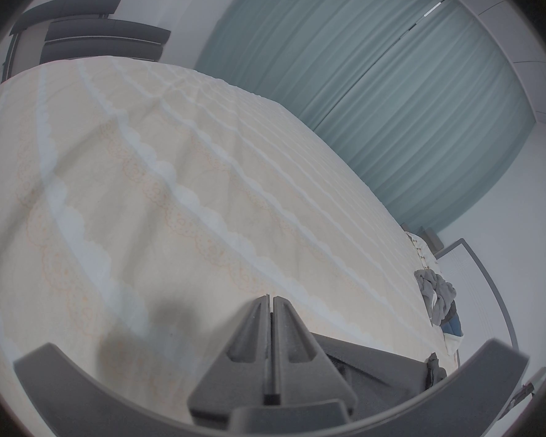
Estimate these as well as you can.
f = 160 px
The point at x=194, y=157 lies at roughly 14.0 centimeters from the camera.
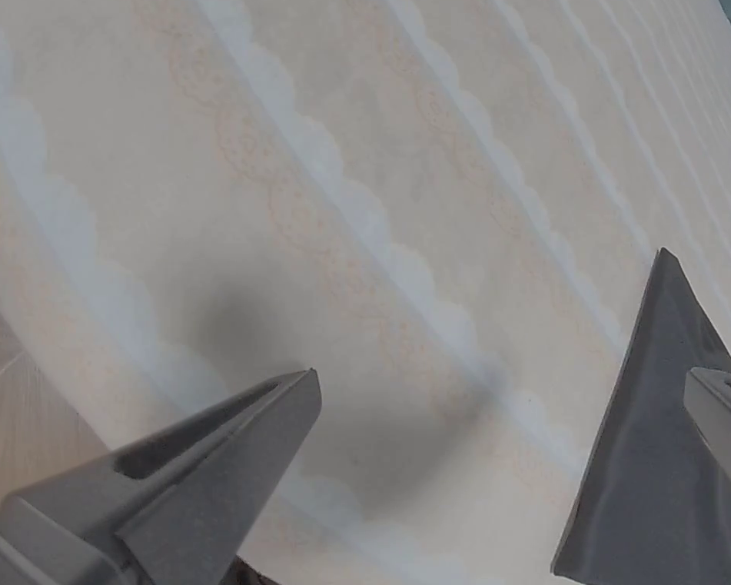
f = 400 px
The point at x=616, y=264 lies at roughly 21.2 centimeters from the camera.
